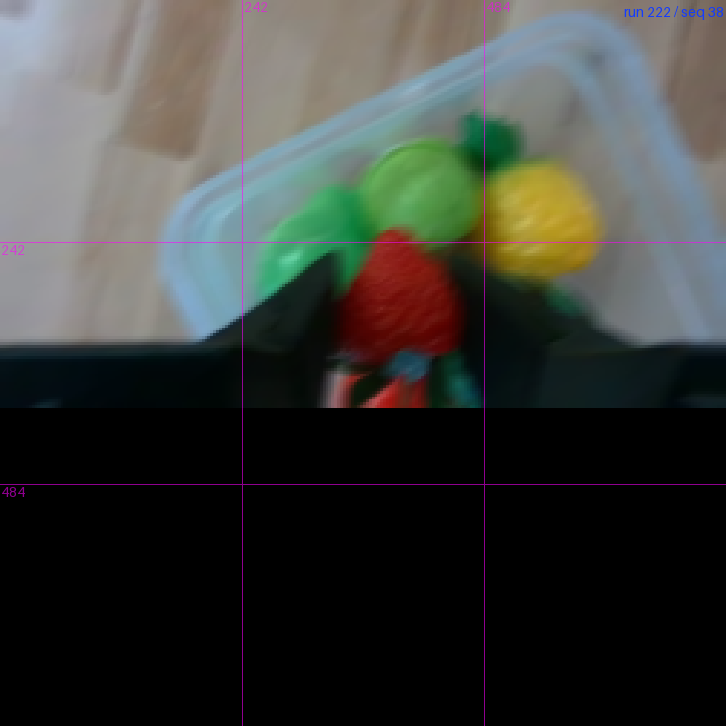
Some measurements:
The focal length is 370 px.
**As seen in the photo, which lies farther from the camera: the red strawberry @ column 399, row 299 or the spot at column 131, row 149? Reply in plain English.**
Comparing the spot at column 131, row 149 and the red strawberry @ column 399, row 299, the more distant object is the spot at column 131, row 149.

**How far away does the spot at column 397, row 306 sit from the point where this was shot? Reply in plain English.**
The spot at column 397, row 306 has a depth from the camera of 0.09 m.

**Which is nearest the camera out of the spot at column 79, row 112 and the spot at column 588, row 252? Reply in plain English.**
Of the spot at column 79, row 112 and the spot at column 588, row 252, the lower depth value goes to the spot at column 588, row 252.

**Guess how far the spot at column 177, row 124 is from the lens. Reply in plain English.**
The spot at column 177, row 124 sits 0.18 m from the camera.

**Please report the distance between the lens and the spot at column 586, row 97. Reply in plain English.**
The camera is separated from the spot at column 586, row 97 by 0.19 m.

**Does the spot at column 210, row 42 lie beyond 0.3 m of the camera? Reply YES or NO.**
NO.

